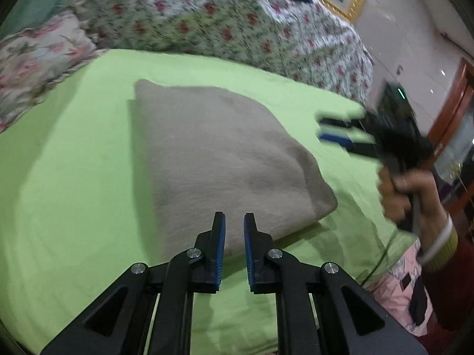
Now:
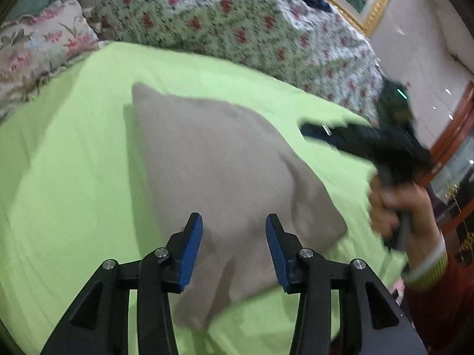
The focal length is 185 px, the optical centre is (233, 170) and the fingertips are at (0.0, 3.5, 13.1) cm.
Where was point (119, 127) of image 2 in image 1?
[122, 121]
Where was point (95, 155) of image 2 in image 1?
[100, 147]
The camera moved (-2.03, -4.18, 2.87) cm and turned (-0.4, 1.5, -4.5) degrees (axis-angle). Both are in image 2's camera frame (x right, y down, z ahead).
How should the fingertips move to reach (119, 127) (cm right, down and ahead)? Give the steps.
Same point in image 1: (122, 121)
Lens distortion: too large to triangulate
Depth ≈ 23.8 cm
Right of the camera ≈ -17.5 cm
Down from the camera ≈ -6.6 cm
From the fingertips = (right, down, depth) - fingertips = (-17.5, -6.6, 23.8) - (0.0, 3.5, 13.1) = (-17.5, -10.1, 10.7) cm
Between the fingers? no
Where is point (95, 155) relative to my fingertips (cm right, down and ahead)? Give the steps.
Same point in image 1: (100, 147)
Lens distortion: too large to triangulate
Depth ≈ 19.6 cm
Right of the camera ≈ -18.6 cm
Down from the camera ≈ -2.1 cm
From the fingertips = (right, down, depth) - fingertips = (-18.6, -2.1, 19.6) - (0.0, 3.5, 13.1) = (-18.6, -5.6, 6.5) cm
Between the fingers? no
